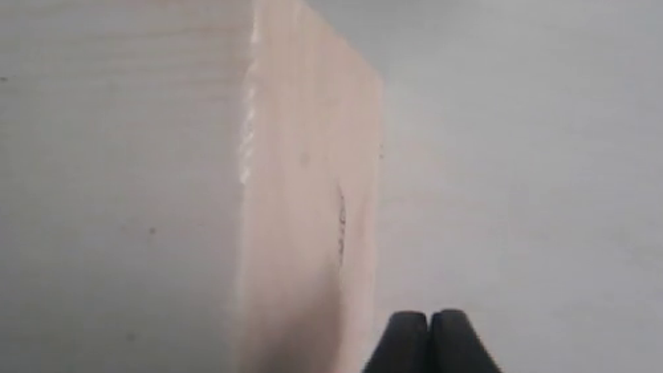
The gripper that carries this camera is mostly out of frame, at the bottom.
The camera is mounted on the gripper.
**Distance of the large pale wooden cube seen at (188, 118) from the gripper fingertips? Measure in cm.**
The large pale wooden cube seen at (188, 118) is 6.1 cm away.

